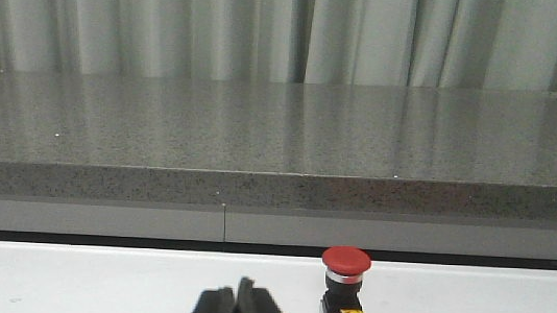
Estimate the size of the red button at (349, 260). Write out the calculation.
Actual span ≈ 3.8 cm
Edge pixels: (323, 260), (370, 260)
Span in pixels = 370 - 323 = 47 px
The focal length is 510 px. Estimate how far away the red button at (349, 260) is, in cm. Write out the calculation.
Depth = focal length · actual span / span in pixels = 510 · 3.8 / 47 = 41.2 cm
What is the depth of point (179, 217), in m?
0.57
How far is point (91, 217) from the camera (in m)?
0.58
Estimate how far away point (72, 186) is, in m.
0.56
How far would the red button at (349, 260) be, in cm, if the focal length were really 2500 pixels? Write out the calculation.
Depth = focal length · actual span / span in pixels = 2500 · 3.8 / 47 = 202.1 cm
